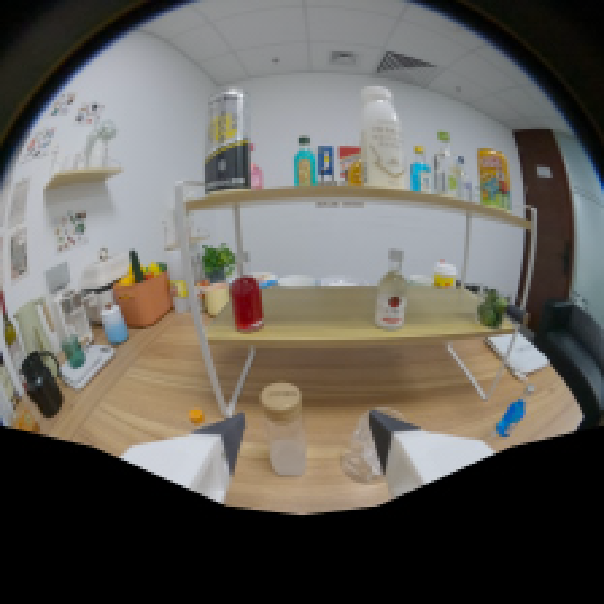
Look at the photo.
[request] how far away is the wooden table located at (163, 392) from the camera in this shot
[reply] ~39.1 cm
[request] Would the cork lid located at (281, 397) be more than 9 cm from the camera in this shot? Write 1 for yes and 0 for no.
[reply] 1
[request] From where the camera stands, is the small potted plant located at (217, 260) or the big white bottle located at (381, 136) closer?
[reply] The big white bottle
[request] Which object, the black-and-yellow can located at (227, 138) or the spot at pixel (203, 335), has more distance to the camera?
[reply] The spot at pixel (203, 335)
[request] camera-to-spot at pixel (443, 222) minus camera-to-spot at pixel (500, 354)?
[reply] ~145.1 cm
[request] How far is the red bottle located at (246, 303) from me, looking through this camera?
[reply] ~28.2 cm
